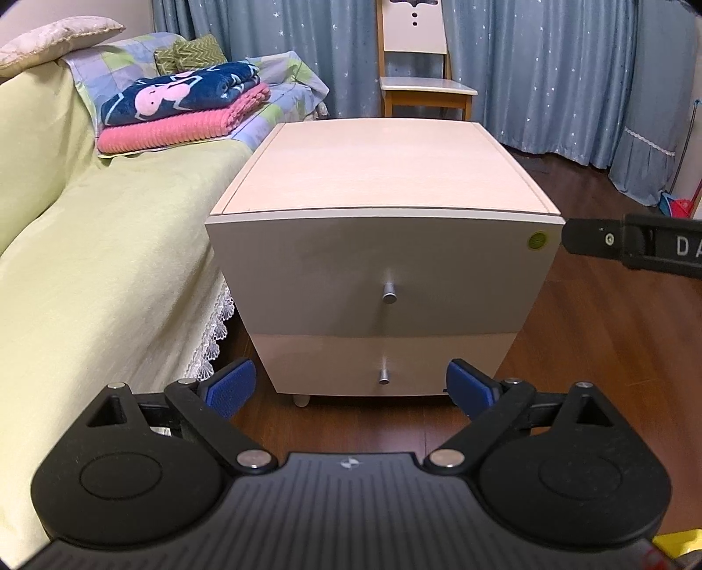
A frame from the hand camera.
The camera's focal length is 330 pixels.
(1) distance camera the surface at column 586, row 55
I need it in millimetres. A rough figure will do.
Solution: It's about 1038 millimeters away.
(2) Please report the distance between the lens and the surface at column 420, row 422. I need it in millimetres. A rough figure will do.
Solution: It's 589 millimeters away.
(3) From the camera's viewpoint, is the surface at column 362, row 302 closer in than the surface at column 269, row 21?
Solution: Yes
(4) What distance is the green-covered bed at column 88, row 245 from the camera at, in millimetres? A rough figure will do.
Solution: It's 427 millimeters away.
(5) The surface at column 467, row 286: less than 300 millimeters from camera?
Solution: No
(6) Checking: how far is the green-covered bed at column 88, row 245 from the surface at column 467, row 286, in millimetres? A rough figure will do.
Solution: Looks like 610 millimeters.
(7) Tell me whether the surface at column 609, row 167 is closer to the camera than the surface at column 371, row 234.
Solution: No
